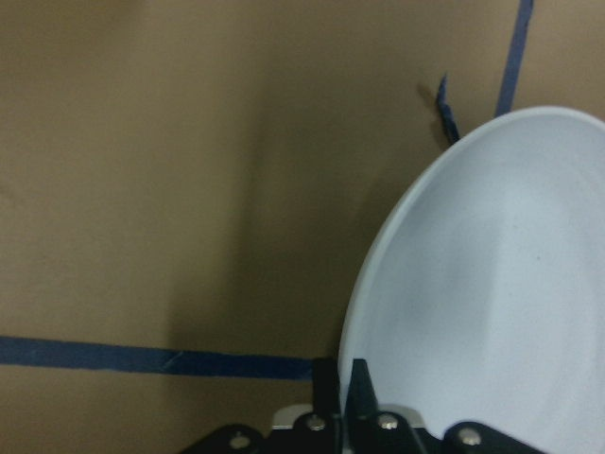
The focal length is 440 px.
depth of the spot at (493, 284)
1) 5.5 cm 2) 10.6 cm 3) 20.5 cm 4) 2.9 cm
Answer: 3
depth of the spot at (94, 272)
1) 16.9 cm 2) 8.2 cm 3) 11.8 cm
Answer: 1
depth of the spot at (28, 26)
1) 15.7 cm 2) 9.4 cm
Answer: 1
